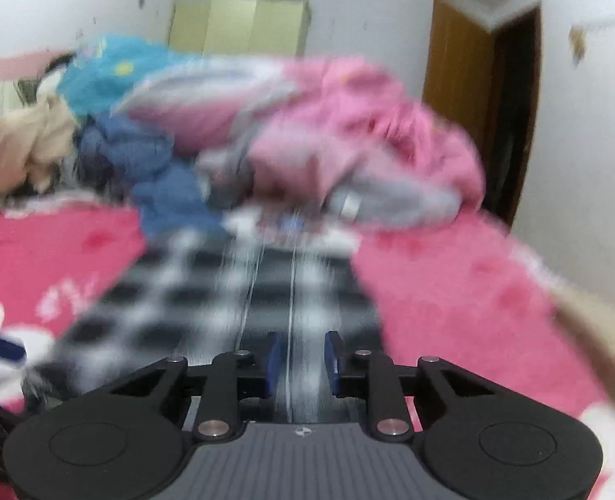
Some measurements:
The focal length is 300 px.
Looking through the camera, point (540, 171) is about 136 cm away.
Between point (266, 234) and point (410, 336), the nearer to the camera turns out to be point (410, 336).
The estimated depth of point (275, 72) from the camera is 72 cm.
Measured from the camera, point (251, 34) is 174 cm away.
